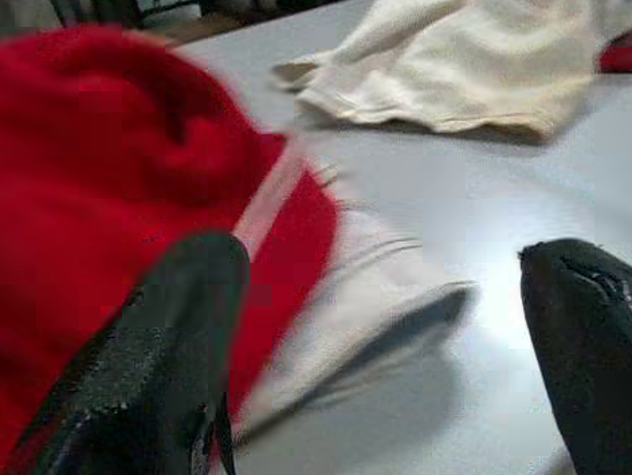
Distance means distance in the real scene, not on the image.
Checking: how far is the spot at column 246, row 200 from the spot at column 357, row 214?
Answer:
2.5 inches
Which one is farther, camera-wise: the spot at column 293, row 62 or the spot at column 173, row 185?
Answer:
The spot at column 293, row 62
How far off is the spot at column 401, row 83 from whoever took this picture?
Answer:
17.9 inches
